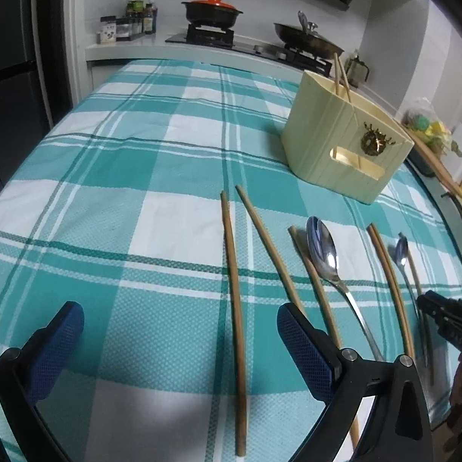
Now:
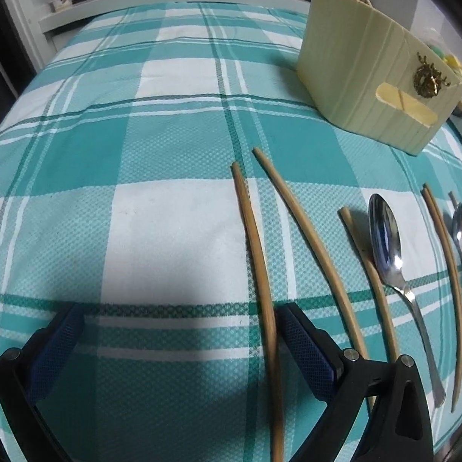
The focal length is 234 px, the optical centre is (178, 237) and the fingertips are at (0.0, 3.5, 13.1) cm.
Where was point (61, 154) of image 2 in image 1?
[107, 164]
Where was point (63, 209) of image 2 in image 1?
[107, 197]
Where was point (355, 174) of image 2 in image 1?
[307, 209]
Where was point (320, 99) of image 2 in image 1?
[291, 158]
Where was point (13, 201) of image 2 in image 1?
[66, 185]
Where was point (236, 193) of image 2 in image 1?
[221, 207]
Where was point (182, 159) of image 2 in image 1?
[191, 184]
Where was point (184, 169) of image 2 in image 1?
[191, 190]
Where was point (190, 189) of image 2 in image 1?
[193, 200]
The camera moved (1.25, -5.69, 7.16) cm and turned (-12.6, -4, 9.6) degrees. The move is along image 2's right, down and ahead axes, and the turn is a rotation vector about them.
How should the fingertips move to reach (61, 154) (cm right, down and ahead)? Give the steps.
Match in image 1: (107, 164)
Lens distortion: too large to triangulate
Estimated depth ≈ 16.1 cm
Right of the camera ≈ -9.4 cm
Down from the camera ≈ -6.6 cm
From the fingertips = (right, down, depth) − fingertips = (-9.4, -6.6, 16.1) − (0.0, 3.5, 13.1) = (-9.4, -10.1, 3.0) cm
Between the fingers? no
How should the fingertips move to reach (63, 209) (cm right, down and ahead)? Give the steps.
Match in image 1: (107, 197)
Lens distortion: noticeable, but triangulation still works here
Corrected for the turn = (107, 197) rotated by (12.6, 4, -9.6) degrees = (111, 155)
Disparity in y = 155 − 209 = -54 px
Pixels from centre = 155 − 237 = -82 px
Depth = (focal length × move down − pixels from centre × move ahead) / disparity = (234 × (-5.69) − (-82) × 7.16) / (-54) = (-1331.46 − (-587.12)) / (-54) = -744.34 / (-54) = 13.8 cm
Right of the camera ≈ -7.5 cm
Down from the camera ≈ -1.9 cm
From the fingertips = (right, down, depth) − fingertips = (-7.5, -1.9, 13.8) − (0.0, 3.5, 13.1) = (-7.5, -5.4, 0.7) cm
Between the fingers? no
